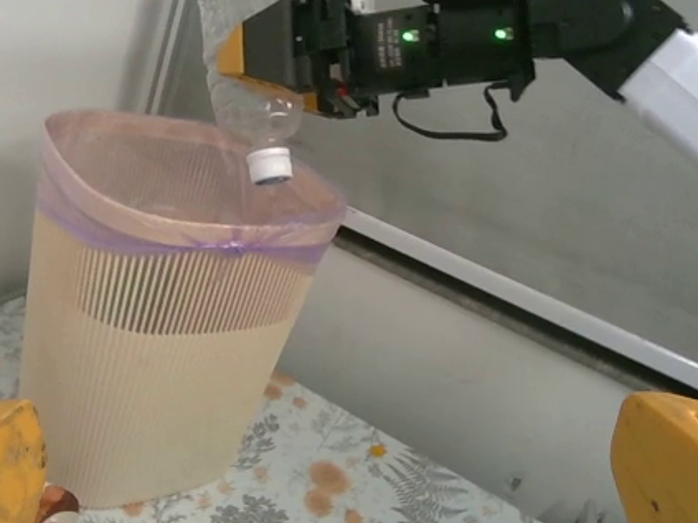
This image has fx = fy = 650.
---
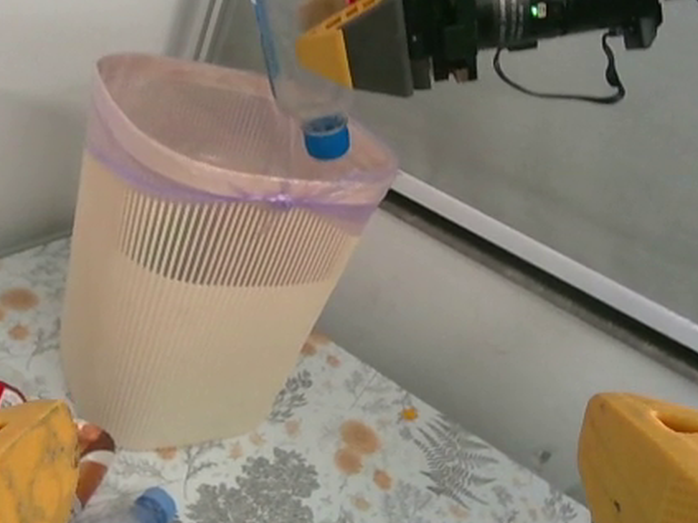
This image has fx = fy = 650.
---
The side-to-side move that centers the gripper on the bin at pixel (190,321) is 11 cm to the left.
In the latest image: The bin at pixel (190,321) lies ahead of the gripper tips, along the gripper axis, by 35 cm.
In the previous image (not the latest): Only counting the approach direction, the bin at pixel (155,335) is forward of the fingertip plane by 34 cm.
